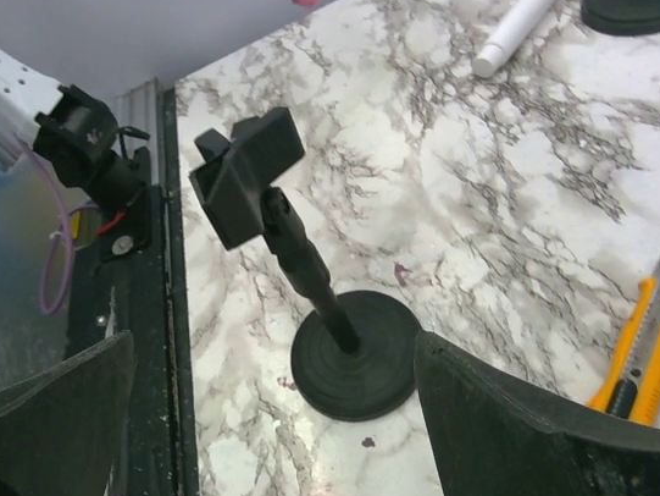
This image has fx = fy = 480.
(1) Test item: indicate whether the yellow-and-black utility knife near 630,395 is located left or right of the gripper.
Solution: Right, judging by the image.
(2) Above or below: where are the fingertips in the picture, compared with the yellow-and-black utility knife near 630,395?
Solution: The fingertips appear above the yellow-and-black utility knife near 630,395 in the picture.
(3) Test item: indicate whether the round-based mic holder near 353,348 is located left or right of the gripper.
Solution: Right, judging by the image.
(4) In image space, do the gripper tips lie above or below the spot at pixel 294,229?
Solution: In the shot, the gripper tips are below the spot at pixel 294,229.
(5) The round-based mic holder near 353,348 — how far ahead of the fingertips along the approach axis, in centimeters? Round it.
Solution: That'd be 12 centimeters.
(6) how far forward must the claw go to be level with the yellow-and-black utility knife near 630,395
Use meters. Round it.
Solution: 0.05 meters forward.
